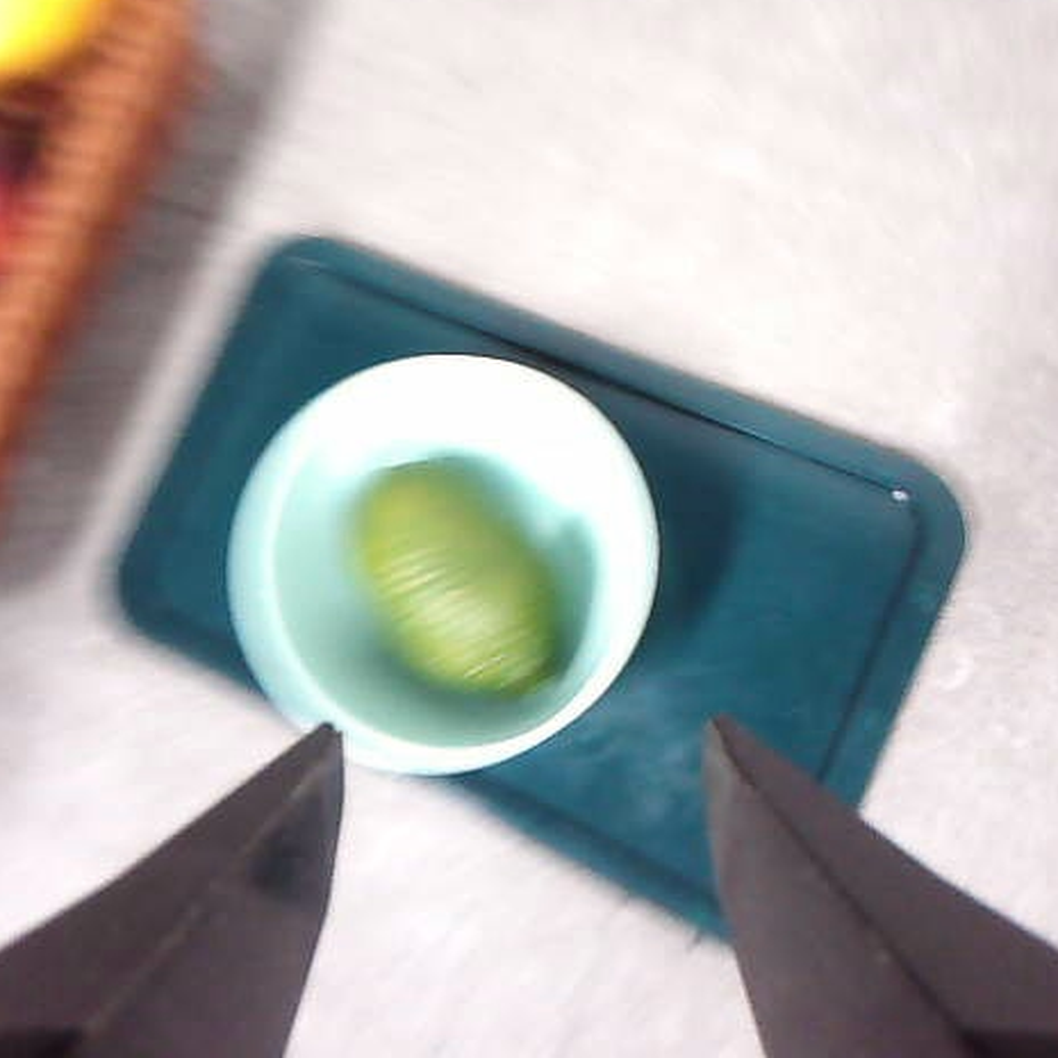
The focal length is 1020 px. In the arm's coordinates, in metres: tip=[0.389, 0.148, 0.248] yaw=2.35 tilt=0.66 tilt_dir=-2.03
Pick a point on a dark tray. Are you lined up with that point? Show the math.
Dark tray: pixel (795, 581)
Spot straight below the gripper: (681, 764)
Offset right in the picture ~ 0.037 m
Offset up in the picture ~ 0.058 m
Picture right, in the arm's axes = (cos(yaw), sin(yaw)) = (cos(2.35), sin(2.35)) = (-0.703, 0.711)
Picture up, in the arm's axes = (-sin(yaw), cos(yaw)) = (-0.711, -0.703)
Move = offset right * picture right + offset up * picture up = 0.037 * (-0.703, 0.711) + 0.058 * (-0.711, -0.703) = (-0.067, -0.014) m
Goal = tip + move = (0.389, 0.148) + (-0.067, -0.014) = (0.322, 0.134) m
Distance to move = sqrt((-0.067)**2 + (-0.014)**2) = 0.068 m
Lined up (within 0.02 m)? 0.068 >= 0.02, so no
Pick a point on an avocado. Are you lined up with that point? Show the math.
Avocado: pixel (456, 576)
Spot straight below the gripper: (681, 764)
Offset right in the picture ~ -0.059 m
Offset up in the picture ~ 0.053 m
Picture right, in the arm's axes = (cos(yaw), sin(yaw)) = (cos(2.35), sin(2.35)) = (-0.703, 0.711)
Picture up, in the arm's axes = (-sin(yaw), cos(yaw)) = (-0.711, -0.703)
Move = offset right * picture right + offset up * picture up = -0.059 * (-0.703, 0.711) + 0.053 * (-0.711, -0.703) = (0.004, -0.079) m
Goal = tip + move = (0.389, 0.148) + (0.004, -0.079) = (0.393, 0.069) m
Distance to move = sqrt(0.004**2 + (-0.079)**2) = 0.079 m
Lined up (within 0.02 m)? 0.079 >= 0.02, so no
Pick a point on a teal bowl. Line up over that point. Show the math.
Teal bowl: pixel (287, 624)
Spot straight below the gripper: (681, 764)
Offset right in the picture ~ -0.113 m
Offset up in the picture ~ 0.040 m
Picture right, in the arm's axes = (cos(yaw), sin(yaw)) = (cos(2.35), sin(2.35)) = (-0.703, 0.711)
Picture up, in the arm's axes = (-sin(yaw), cos(yaw)) = (-0.711, -0.703)
Move = offset right * picture right + offset up * picture up = -0.113 * (-0.703, 0.711) + 0.040 * (-0.711, -0.703) = (0.051, -0.108) m
Goal = tip + move = (0.389, 0.148) + (0.051, -0.108) = (0.440, 0.040) m
Distance to move = sqrt(0.051**2 + (-0.108)**2) = 0.119 m
Already lined up (within 0.02 m)? 0.119 >= 0.02, so no
